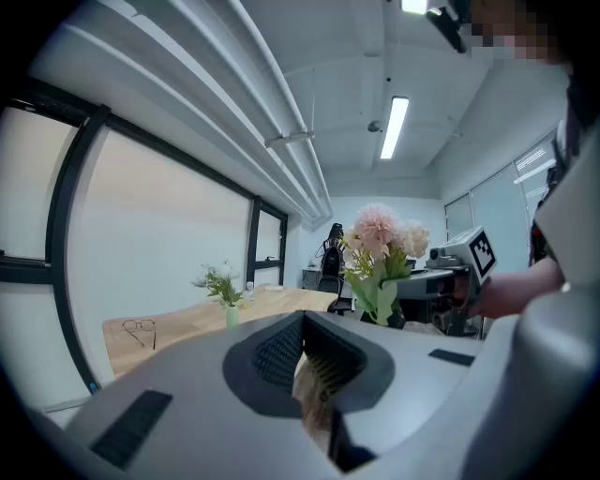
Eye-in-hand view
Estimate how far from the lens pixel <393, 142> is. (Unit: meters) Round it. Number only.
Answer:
1.62
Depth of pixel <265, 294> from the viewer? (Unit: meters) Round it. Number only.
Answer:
1.10
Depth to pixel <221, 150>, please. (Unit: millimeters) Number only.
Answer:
844
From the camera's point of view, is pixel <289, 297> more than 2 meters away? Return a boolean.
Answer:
False
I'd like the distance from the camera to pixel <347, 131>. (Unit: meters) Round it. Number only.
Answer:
2.14
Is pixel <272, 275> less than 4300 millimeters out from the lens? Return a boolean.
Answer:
True
